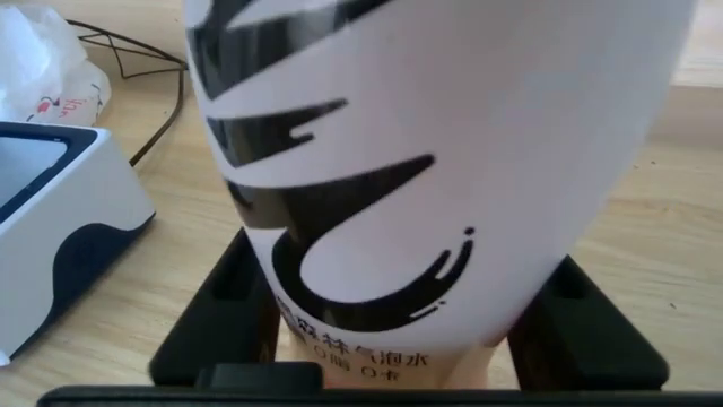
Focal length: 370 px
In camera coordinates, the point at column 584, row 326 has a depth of 73 millimeters.
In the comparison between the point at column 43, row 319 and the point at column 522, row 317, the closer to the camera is the point at column 522, row 317.
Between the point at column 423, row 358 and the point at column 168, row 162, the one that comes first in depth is the point at column 423, row 358.
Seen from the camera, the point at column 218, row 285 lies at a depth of 84 millimeters.
